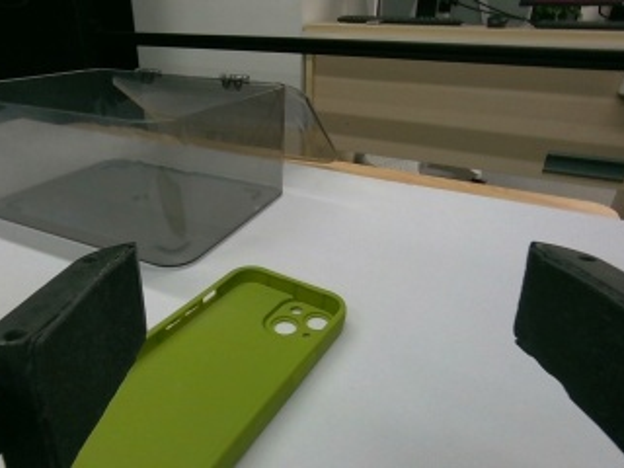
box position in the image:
(116, 160)
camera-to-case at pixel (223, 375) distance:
196 millimeters
